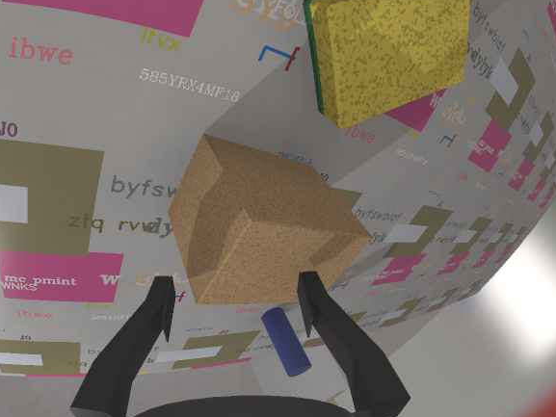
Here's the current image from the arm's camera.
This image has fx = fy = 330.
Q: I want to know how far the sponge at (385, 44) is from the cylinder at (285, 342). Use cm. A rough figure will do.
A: Approx. 27 centimeters
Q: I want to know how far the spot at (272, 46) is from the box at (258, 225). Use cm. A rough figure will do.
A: Approx. 9 centimeters
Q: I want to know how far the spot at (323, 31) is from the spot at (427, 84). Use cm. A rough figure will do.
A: Approx. 8 centimeters
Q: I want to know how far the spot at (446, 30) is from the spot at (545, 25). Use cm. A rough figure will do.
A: Approx. 23 centimeters
